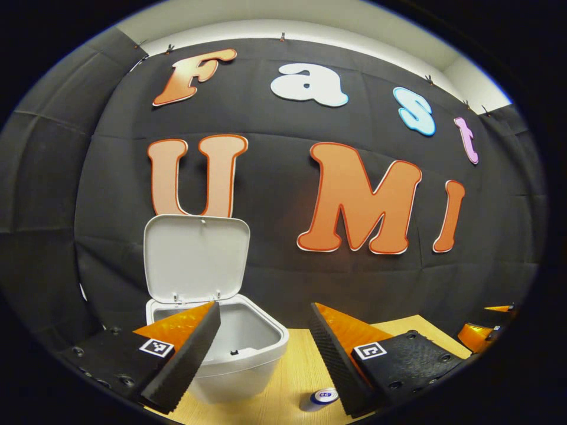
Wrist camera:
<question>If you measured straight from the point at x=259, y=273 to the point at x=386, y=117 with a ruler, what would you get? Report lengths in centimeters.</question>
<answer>The distance is about 67.1 centimeters.</answer>
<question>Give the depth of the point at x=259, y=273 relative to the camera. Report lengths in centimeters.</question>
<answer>The point at x=259, y=273 sits about 51.1 centimeters away.</answer>
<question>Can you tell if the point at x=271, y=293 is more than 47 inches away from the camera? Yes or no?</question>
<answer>No.</answer>
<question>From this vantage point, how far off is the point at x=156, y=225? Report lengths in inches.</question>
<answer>Estimated at 9.9 inches.</answer>
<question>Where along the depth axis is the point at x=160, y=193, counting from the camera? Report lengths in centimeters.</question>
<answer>Somewhere near 46.4 centimeters.</answer>
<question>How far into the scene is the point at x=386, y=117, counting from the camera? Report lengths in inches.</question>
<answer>Depth: 18.2 inches.</answer>
